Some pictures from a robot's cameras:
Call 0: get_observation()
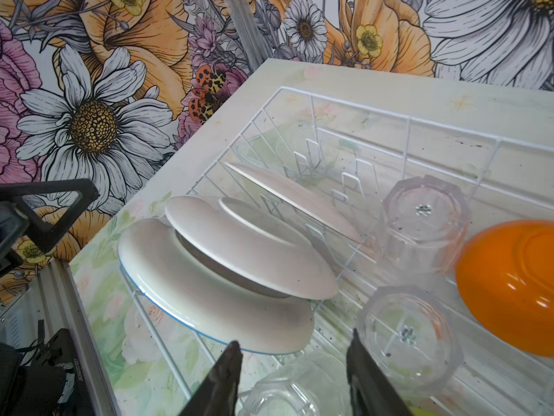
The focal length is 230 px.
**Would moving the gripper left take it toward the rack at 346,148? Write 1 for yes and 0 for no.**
0

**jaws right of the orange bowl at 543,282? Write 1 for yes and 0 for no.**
0

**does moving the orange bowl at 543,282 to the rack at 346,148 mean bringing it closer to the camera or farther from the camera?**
farther

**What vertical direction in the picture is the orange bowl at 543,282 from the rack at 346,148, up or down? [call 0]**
down

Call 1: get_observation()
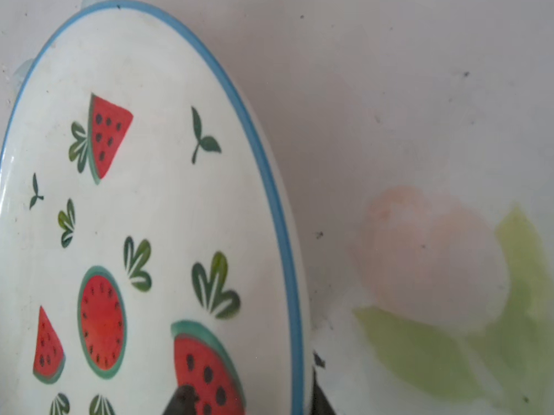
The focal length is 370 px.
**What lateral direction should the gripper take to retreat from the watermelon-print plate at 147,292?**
right

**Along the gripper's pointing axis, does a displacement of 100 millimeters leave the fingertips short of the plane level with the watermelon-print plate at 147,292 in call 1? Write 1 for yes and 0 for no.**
0

